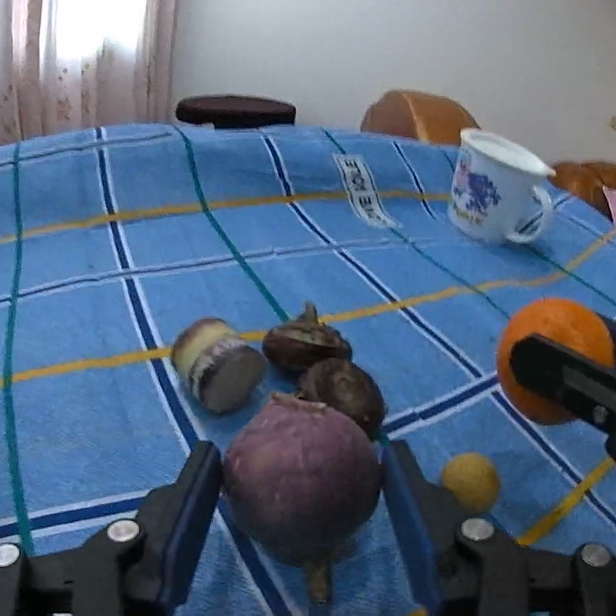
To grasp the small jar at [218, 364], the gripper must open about 4.2 cm.
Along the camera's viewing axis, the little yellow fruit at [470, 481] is 14.8 cm out.
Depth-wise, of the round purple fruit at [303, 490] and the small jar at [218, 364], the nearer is the round purple fruit.
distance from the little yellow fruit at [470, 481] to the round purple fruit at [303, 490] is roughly 8.1 cm
